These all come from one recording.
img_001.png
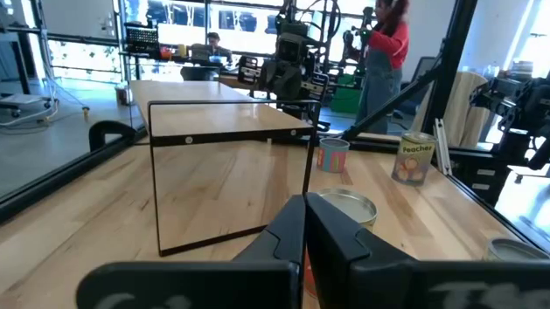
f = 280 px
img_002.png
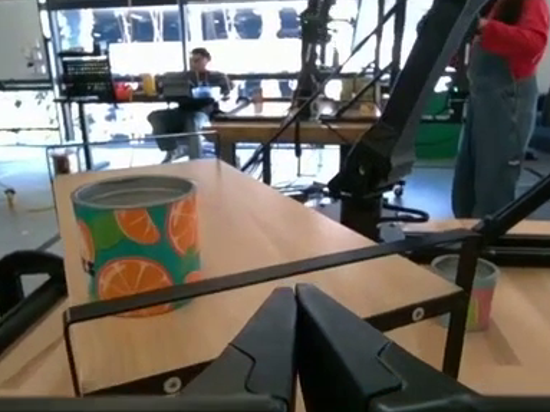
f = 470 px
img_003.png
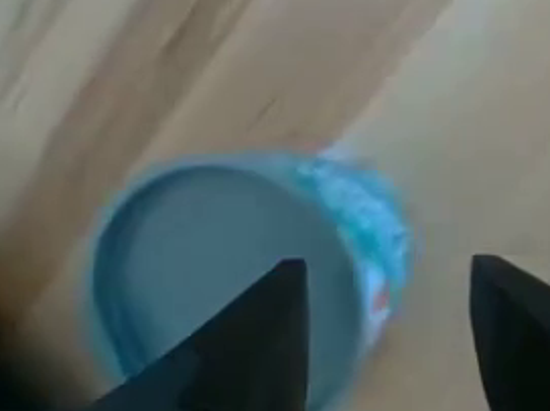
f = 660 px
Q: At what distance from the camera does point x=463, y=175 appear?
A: The camera is 0.18 metres from point x=463, y=175.
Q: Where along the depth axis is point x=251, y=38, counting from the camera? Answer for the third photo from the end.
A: 3.94 metres.
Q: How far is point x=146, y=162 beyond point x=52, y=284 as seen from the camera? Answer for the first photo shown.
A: About 0.29 metres further away.
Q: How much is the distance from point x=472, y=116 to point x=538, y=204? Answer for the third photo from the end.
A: That's roughly 0.99 metres.
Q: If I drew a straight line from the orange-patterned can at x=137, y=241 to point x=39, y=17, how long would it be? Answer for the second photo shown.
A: Estimated: 4.46 metres.
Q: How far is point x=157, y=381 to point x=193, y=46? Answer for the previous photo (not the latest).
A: It's about 4.27 metres.
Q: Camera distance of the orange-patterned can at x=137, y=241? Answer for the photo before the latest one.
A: The depth is 0.22 metres.
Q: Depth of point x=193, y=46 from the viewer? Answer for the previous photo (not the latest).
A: I'd say 4.14 metres.
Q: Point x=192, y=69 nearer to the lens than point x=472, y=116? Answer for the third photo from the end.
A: No.
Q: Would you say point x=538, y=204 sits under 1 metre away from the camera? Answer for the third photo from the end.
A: No.
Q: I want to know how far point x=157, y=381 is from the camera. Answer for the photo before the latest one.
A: It's 0.19 metres away.
